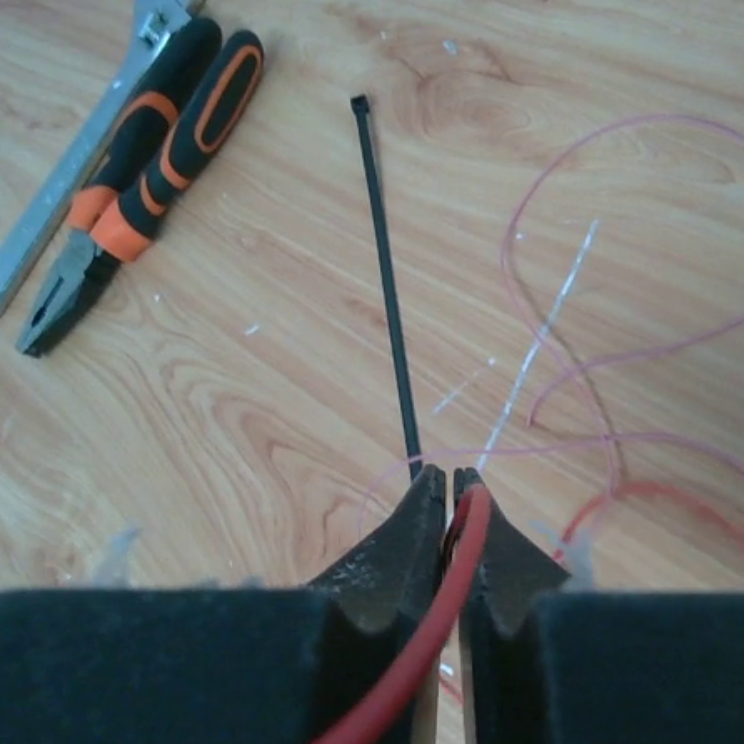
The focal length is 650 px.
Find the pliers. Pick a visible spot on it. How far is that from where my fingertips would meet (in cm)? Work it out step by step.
Where the fingertips would meet: at (425, 481), depth ≈ 14.9 cm
Pliers: at (164, 145), depth ≈ 31.7 cm
Ahead = object depth − fingertip depth = 31.7 − 14.9 = 16.8 cm
Right of the fingertips ≈ -13.6 cm
Down from the fingertips ≈ -14.3 cm
Total distance = √(ahead² + right² + down²) = √(16.8² + (-13.6)² + (-14.3)²) = 25.9 cm
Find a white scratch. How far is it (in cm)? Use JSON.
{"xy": [586, 246], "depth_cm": 24.8}
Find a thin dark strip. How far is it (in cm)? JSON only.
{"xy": [361, 104], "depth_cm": 30.5}
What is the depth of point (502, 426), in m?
0.24
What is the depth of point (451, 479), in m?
0.24
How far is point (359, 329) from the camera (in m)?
0.27
